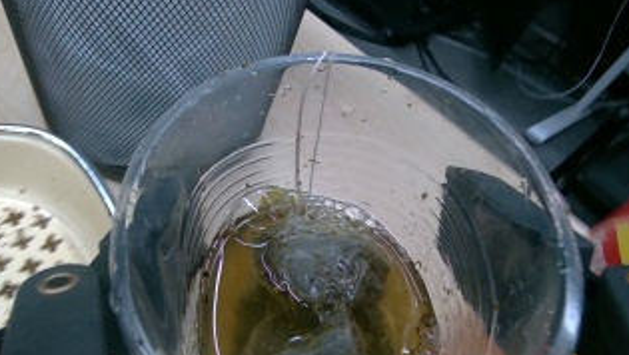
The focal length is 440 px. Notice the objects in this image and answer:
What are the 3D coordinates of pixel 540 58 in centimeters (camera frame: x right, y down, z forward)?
(105.1, -55.8, 209.2)

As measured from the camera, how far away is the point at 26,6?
0.231 m

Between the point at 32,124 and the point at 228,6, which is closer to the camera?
the point at 228,6

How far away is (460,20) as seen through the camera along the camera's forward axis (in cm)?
206.4

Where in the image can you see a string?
(300,126)

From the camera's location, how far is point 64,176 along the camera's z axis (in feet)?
0.560

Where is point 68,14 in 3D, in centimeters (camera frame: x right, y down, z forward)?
(-13.4, -8.9, 22.4)

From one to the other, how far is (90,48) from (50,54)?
0.116 feet

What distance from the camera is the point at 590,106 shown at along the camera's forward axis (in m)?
1.756

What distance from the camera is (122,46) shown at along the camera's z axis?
0.779ft

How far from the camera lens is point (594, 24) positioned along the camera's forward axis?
1809mm

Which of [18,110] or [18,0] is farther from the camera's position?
[18,110]

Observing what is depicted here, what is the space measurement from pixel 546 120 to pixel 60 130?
1.748 meters

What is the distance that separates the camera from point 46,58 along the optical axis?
259 mm

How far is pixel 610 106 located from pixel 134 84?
194.5cm

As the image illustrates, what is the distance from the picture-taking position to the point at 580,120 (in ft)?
5.798

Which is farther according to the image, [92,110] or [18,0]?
[92,110]

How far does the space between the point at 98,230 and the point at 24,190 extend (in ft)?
0.138

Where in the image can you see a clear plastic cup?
(344, 236)
